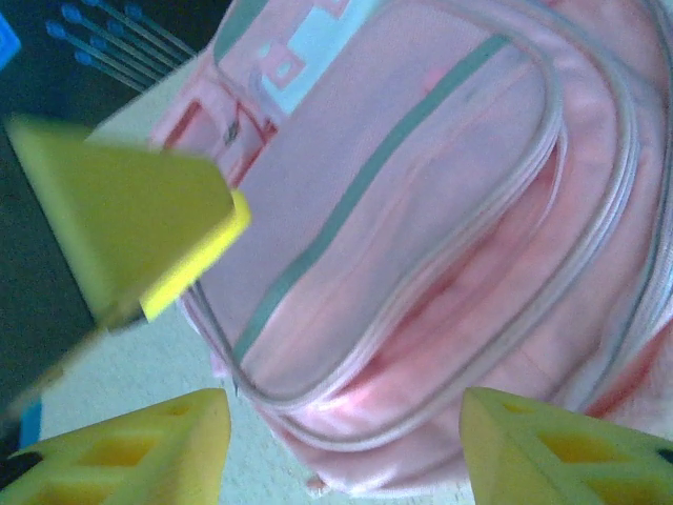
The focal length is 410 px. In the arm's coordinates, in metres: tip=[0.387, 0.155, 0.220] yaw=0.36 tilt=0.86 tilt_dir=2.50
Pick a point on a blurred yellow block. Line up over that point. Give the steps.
Blurred yellow block: pixel (131, 216)
Going straight down, the gripper lands at: (487, 379)
Error right in the image ≈ -0.021 m
Error up in the image ≈ 0.038 m
Image right, in the arm's axes = (cos(yaw), sin(yaw)) = (cos(0.36), sin(0.36)) = (0.936, 0.352)
Image up, in the arm's axes = (-sin(yaw), cos(yaw)) = (-0.352, 0.936)
Move = error right × image right + error up × image up = -0.021 × (0.936, 0.352) + 0.038 × (-0.352, 0.936) = (-0.033, 0.028) m
New position = tip + move = (0.387, 0.155) + (-0.033, 0.028) = (0.354, 0.183) m
Length of the move = √((-0.033)² + 0.028²) = 0.043 m
Lined up already (within 0.02 m)? 0.043 ≥ 0.02, so no
